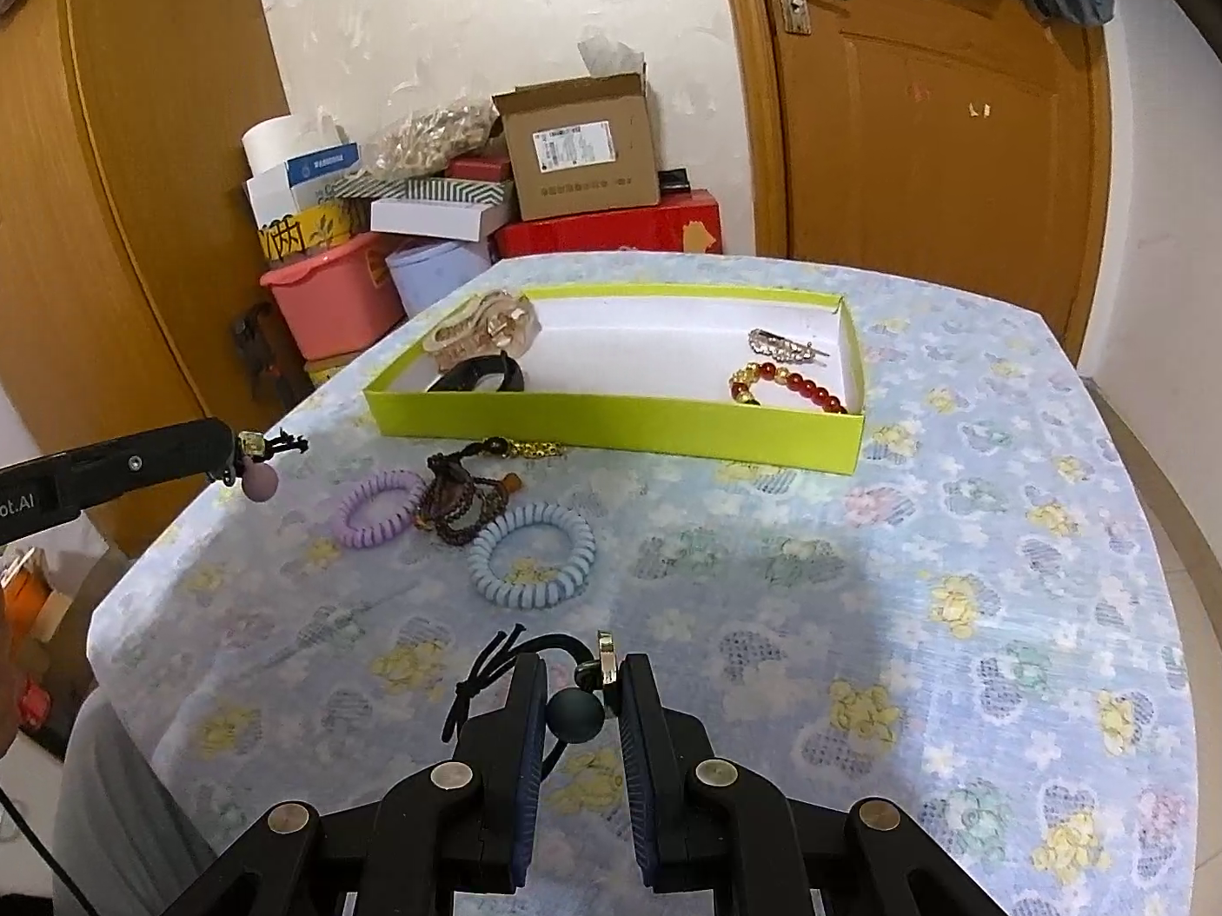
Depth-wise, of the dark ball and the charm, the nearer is the dark ball.
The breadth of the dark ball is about 13 millimeters.
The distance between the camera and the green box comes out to 252 millimeters.
